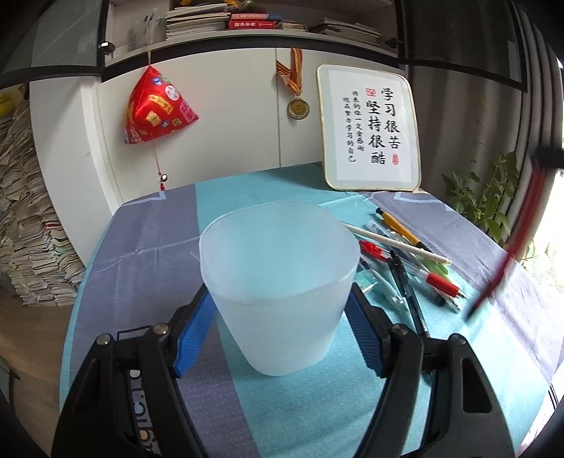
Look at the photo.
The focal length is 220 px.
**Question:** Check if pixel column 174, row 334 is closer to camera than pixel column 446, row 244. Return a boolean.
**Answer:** true

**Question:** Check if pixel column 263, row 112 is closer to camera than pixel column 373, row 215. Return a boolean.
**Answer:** false

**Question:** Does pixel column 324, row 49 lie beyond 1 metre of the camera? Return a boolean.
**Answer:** false

